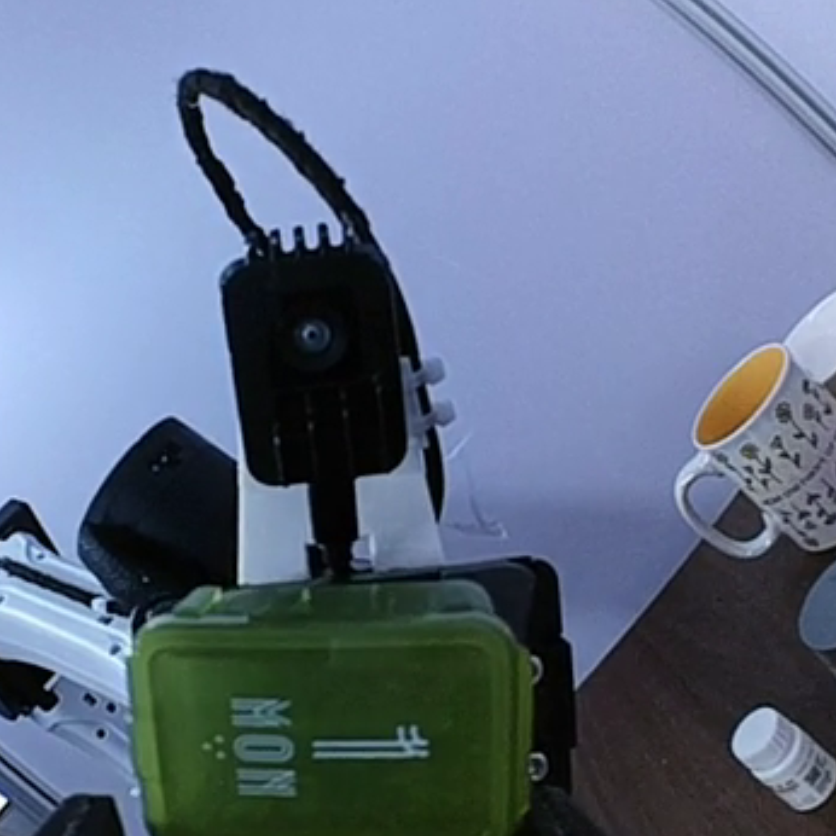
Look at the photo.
Sideways direction to move the gripper away from the patterned mug?
left

Does pushing the gripper 10 cm ahead make its fingertips overshoot the patterned mug?
no

In the photo, does the white bottle need to be moved right or left to come in line with the stationary gripper?
left

